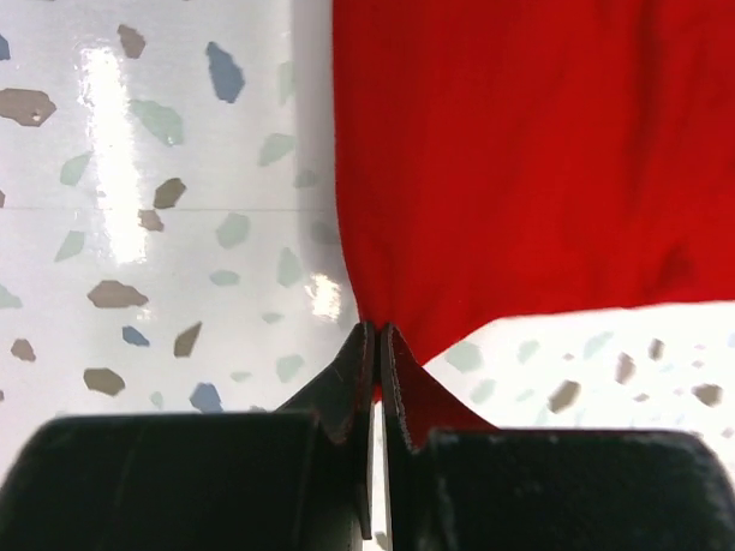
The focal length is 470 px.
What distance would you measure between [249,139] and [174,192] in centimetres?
3.4

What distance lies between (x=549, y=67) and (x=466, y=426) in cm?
16.1

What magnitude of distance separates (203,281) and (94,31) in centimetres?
9.2

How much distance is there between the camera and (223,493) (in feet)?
0.101

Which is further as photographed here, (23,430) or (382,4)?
(23,430)

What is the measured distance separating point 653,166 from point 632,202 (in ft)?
0.058

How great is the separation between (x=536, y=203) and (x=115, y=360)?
0.189 metres

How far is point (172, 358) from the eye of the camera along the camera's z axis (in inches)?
7.89

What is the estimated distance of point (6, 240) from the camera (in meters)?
0.172

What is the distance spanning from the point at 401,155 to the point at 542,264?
0.277ft

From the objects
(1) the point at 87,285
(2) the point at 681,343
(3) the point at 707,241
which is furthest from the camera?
(2) the point at 681,343

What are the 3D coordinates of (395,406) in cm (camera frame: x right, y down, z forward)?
(0.5, 2.4, 8.5)

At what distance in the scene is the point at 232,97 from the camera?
6.71 inches

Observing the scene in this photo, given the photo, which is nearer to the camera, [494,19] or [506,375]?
[494,19]

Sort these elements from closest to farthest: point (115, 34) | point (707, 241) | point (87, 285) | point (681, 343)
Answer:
point (115, 34) → point (87, 285) → point (707, 241) → point (681, 343)

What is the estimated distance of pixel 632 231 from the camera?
0.216 meters

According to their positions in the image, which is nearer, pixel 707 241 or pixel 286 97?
pixel 286 97

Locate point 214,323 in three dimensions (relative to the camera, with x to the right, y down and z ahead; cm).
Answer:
(-6.4, 2.0, 19.9)

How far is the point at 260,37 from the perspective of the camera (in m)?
0.166

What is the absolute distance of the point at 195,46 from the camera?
0.533 feet

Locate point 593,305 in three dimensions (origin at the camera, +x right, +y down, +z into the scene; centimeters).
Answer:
(11.2, 1.5, 22.9)

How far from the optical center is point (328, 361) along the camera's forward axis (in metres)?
0.216

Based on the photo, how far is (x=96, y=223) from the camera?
176 millimetres
